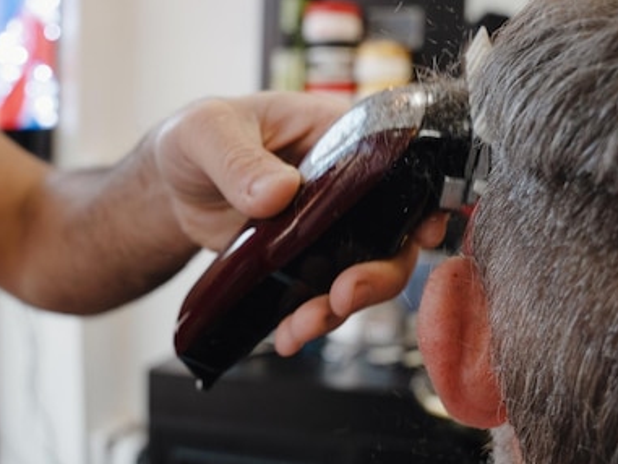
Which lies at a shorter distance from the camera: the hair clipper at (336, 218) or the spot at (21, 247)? The hair clipper at (336, 218).
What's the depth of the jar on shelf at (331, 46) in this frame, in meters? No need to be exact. 1.18m.
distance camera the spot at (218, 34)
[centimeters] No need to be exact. 120cm.
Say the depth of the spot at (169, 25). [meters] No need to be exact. 1.17m.
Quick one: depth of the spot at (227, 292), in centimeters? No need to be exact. 56cm.
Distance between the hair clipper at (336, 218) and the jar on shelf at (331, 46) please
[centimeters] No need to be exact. 68cm.
